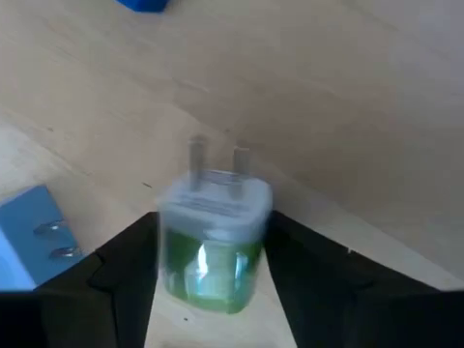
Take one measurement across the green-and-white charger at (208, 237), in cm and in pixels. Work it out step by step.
Real size ≈ 4.3 cm
Edge pixels: (193, 306), (223, 171)
Apparent size = √((223 - 193)² + (306 - 171)²) = 138 px
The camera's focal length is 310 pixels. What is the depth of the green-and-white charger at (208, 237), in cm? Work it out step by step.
Distance = focal length × real size / apparent size = 310 × 4.3 / 138 = 9.7 cm
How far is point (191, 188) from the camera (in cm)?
9.6
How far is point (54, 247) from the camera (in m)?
0.134
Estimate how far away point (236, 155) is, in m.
0.098
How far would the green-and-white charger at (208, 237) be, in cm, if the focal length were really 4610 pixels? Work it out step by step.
Distance = focal length × real size / apparent size = 4610 × 4.3 / 138 = 143.6 cm
